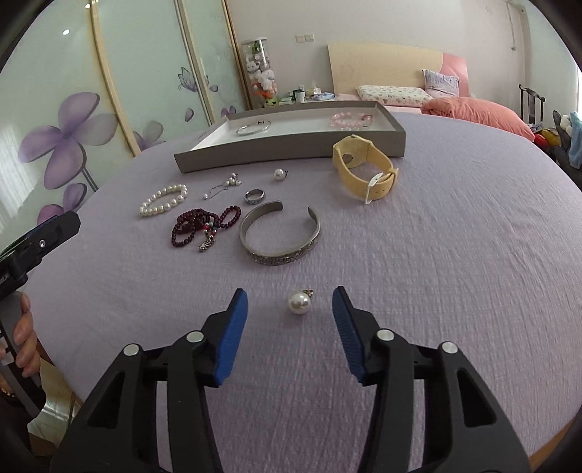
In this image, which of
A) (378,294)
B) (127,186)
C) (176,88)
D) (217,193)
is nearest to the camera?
(378,294)

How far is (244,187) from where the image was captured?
0.811ft

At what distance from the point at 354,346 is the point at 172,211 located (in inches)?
9.70

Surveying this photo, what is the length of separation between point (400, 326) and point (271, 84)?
227.2cm

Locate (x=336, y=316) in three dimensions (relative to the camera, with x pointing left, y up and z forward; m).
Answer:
(-0.023, -0.040, 0.106)

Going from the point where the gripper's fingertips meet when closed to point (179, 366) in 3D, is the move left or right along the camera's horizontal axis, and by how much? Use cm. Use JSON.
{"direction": "left", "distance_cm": 3.7}

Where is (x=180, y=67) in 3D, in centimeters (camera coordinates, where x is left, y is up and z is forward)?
(71.0, 109.2, 101.2)

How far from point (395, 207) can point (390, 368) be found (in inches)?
6.12

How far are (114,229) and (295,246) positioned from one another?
26.7 centimetres

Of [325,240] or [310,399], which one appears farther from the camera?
[325,240]

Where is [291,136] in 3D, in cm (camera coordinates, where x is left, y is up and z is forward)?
(-0.1, 12.0, 25.2)

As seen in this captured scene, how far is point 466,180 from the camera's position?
19.6 centimetres

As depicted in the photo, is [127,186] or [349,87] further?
[349,87]

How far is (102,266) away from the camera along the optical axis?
0.640 feet

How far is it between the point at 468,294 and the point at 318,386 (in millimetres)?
112

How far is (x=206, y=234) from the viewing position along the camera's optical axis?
19.0 centimetres

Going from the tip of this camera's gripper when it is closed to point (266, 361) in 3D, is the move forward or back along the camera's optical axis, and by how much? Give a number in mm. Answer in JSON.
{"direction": "back", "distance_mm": 18}

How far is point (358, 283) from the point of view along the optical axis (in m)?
0.137

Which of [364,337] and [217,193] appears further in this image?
[217,193]

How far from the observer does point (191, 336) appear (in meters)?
0.072

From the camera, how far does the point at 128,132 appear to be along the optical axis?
0.709 m

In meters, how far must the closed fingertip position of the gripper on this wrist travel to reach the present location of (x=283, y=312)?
0.012

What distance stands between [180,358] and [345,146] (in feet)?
0.747

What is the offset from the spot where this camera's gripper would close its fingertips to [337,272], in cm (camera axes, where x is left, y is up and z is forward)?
(-3.0, 1.2, 1.8)

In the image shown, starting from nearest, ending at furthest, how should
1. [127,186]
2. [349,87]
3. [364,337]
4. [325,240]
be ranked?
1. [364,337]
2. [325,240]
3. [127,186]
4. [349,87]

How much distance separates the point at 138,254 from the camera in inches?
7.78

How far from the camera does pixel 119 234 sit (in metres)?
0.234
